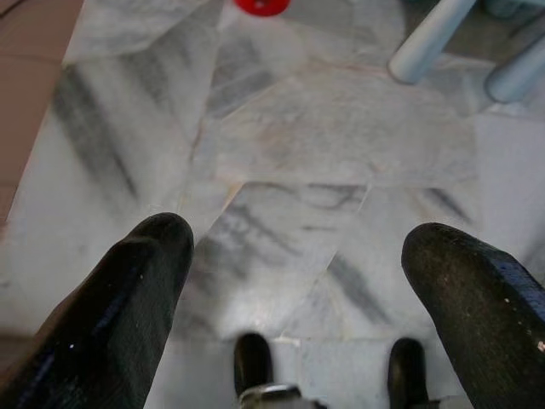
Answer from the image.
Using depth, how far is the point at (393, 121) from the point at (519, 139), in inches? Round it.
About 13 inches apart.
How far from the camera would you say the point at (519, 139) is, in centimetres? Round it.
Looks like 84 centimetres.
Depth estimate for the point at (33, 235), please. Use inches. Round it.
26 inches, roughly.
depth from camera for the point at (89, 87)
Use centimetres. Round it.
Somewhere near 76 centimetres.
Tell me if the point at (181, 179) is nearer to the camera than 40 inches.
Yes.
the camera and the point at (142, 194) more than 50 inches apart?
No.
